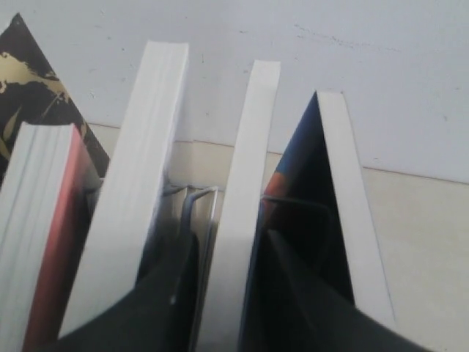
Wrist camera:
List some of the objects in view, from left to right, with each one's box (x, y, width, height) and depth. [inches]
- black and gold book: [0, 14, 109, 169], 6.9 in
- dark blue book: [264, 92, 130, 236], 5.2 in

